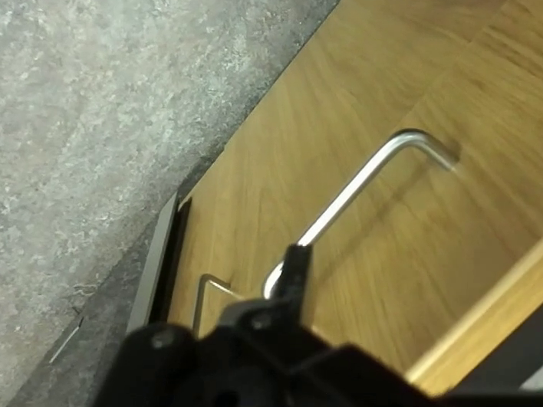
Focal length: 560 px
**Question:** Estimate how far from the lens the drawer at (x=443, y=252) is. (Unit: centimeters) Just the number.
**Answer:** 20.8

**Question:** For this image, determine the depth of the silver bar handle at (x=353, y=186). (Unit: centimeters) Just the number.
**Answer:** 23.7

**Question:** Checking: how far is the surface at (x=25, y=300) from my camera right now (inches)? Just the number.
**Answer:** 45.8

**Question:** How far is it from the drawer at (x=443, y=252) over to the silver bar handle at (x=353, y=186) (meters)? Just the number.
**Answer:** 0.049

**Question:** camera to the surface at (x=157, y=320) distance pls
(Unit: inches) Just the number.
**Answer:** 24.9

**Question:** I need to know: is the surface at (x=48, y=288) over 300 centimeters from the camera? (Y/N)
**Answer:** N.

